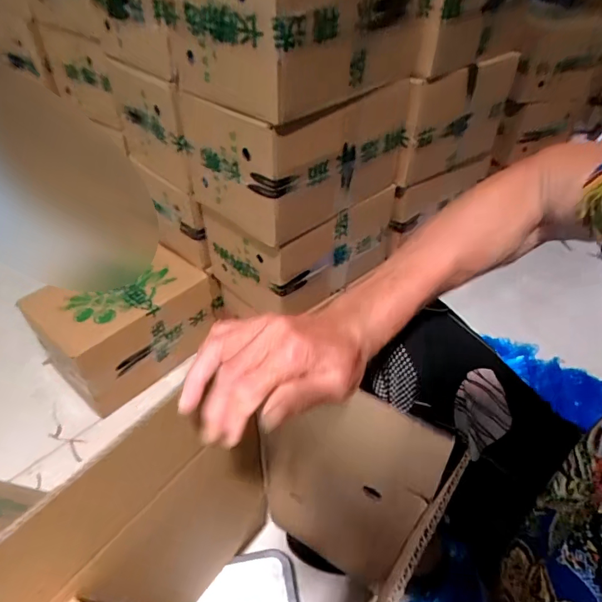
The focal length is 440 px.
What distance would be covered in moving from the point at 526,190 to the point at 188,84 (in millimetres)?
469

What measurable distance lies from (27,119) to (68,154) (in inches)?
5.27

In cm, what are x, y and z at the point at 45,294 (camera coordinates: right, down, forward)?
(-46.9, -1.3, 80.3)

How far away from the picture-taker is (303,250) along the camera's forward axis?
70.6 centimetres

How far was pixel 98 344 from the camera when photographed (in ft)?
2.446

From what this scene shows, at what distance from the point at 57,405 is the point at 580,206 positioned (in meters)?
0.890

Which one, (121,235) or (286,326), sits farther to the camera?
(121,235)

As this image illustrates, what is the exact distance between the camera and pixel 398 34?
2.005ft

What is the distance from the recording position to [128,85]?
2.409 ft

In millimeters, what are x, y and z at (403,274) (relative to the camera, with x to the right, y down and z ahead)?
(84, -22, 357)

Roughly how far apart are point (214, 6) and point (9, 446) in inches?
31.04

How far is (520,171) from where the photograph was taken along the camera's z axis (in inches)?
14.19

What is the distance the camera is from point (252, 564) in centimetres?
58.2

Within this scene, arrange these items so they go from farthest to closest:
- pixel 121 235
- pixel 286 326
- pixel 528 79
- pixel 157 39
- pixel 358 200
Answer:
pixel 528 79, pixel 121 235, pixel 358 200, pixel 157 39, pixel 286 326

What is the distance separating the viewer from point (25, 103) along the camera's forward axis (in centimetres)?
104.0

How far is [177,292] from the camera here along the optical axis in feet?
2.740

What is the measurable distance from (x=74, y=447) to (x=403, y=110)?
832 mm

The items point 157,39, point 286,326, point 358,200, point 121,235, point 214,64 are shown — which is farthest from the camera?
point 121,235

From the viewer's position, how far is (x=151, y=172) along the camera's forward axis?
0.830m

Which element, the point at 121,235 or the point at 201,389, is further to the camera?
the point at 121,235

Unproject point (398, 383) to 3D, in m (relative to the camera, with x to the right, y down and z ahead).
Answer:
(0.094, 0.080, 0.422)

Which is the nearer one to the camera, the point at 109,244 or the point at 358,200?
the point at 358,200

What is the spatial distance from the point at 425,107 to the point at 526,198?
0.482m
